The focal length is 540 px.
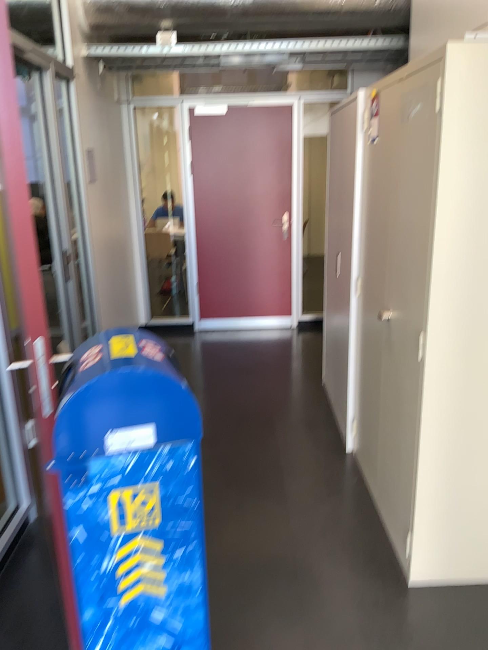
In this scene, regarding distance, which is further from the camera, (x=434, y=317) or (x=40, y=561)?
(x=40, y=561)

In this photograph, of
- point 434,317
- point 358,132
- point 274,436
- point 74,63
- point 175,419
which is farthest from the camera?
point 74,63

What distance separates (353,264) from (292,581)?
57.6 inches

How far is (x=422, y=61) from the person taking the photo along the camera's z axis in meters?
1.73

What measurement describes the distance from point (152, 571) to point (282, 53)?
3.34 m

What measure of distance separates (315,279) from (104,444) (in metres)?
3.25

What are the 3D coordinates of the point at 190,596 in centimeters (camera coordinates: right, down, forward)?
(-15, 81, 157)

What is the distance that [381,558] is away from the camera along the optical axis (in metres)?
2.25

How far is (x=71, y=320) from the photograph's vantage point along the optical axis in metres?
3.35

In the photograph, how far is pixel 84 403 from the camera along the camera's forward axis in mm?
1335

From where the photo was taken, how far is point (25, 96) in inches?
111

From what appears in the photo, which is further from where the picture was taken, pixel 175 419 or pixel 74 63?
pixel 74 63

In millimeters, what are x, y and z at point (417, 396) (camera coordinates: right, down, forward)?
(609, 274, 1895)

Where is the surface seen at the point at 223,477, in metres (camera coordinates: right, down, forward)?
(-0.10, 0.85, 2.87)

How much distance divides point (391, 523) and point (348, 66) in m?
3.06

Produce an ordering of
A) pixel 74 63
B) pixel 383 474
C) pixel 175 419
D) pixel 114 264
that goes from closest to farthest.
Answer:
1. pixel 175 419
2. pixel 383 474
3. pixel 74 63
4. pixel 114 264

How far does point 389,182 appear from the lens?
2123 mm

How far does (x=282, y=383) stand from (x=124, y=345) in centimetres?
272

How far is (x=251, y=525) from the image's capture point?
247 centimetres

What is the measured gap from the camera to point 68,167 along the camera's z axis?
338cm

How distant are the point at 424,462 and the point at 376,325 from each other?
0.71 metres

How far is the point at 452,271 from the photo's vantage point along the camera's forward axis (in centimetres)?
171

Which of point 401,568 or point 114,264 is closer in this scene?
point 401,568
